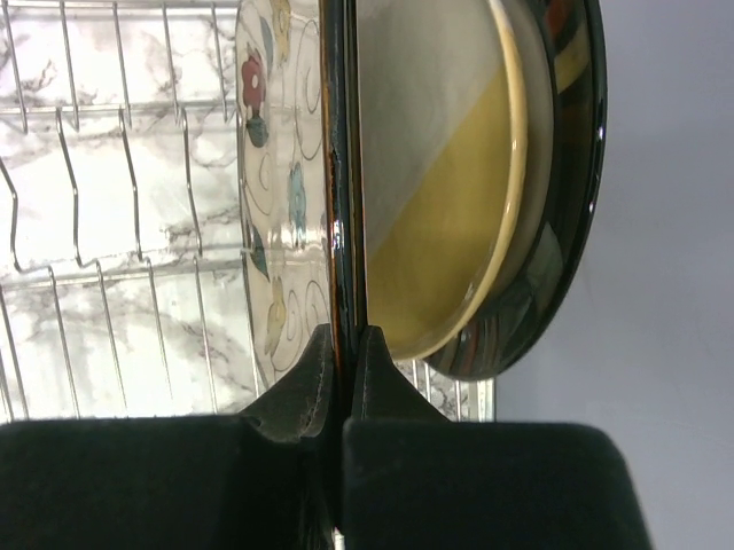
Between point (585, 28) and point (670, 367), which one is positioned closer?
point (585, 28)

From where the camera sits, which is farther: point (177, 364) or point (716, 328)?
point (177, 364)

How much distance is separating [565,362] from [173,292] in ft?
0.945

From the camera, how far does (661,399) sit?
240 mm

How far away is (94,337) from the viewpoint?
0.322 m

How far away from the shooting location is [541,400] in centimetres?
35.0

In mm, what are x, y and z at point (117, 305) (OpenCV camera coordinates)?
(-182, 20, 322)

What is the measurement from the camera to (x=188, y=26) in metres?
0.308

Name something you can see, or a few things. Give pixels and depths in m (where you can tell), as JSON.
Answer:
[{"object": "glossy dark plate", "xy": [569, 172], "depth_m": 0.138}, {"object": "flowered plate", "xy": [270, 172]}, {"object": "cream-and-yellow plate", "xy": [449, 195]}]

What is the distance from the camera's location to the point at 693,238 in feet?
0.713

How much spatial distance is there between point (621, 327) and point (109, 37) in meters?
0.380

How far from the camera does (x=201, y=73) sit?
313 millimetres

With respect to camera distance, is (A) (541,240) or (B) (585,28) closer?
(B) (585,28)

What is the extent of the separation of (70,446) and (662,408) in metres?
0.280

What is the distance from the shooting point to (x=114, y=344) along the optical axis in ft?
1.064

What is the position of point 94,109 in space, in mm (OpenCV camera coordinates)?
(-188, -115, 304)

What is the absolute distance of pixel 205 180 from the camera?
32.2 centimetres

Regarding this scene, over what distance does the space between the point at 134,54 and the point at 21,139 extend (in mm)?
94
